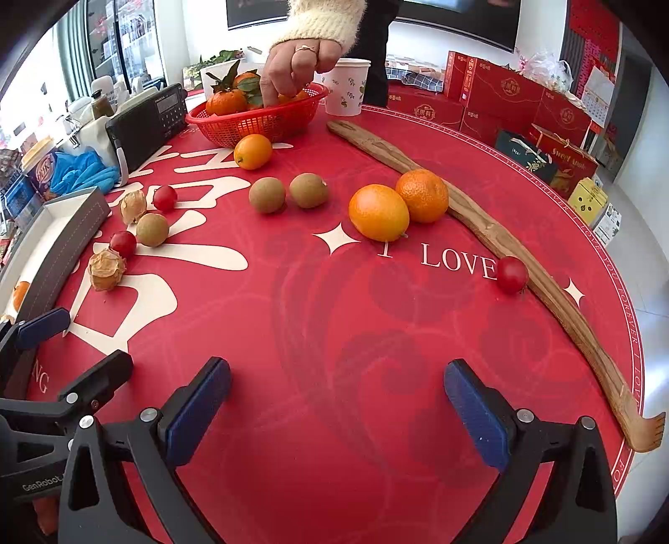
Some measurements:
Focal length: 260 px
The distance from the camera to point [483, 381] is 10.7 centimetres.
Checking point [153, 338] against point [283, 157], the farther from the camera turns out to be point [283, 157].
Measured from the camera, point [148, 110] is 21.9 centimetres away.
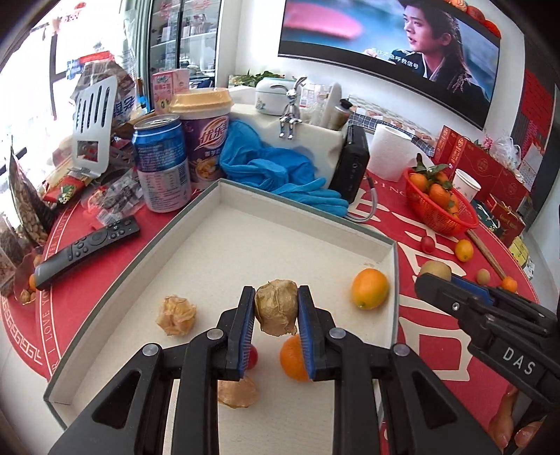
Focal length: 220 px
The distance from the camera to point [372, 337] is 15.5 centimetres.
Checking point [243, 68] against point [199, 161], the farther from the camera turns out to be point [243, 68].
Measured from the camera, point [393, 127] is 117.4 centimetres away.
